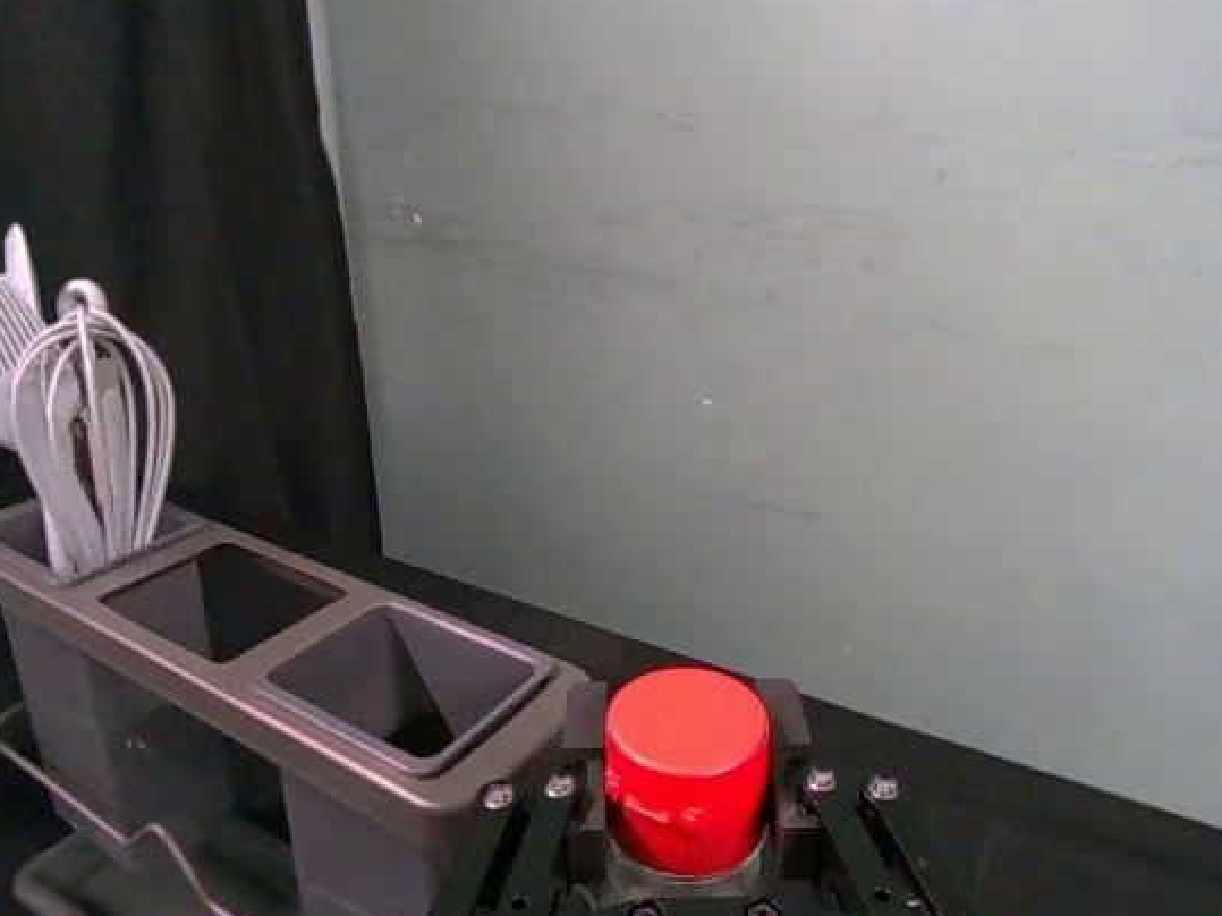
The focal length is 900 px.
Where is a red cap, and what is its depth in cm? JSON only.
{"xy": [688, 772], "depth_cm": 12.7}
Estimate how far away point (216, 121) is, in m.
0.845
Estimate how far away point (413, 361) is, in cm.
95.3
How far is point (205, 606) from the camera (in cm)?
30.2
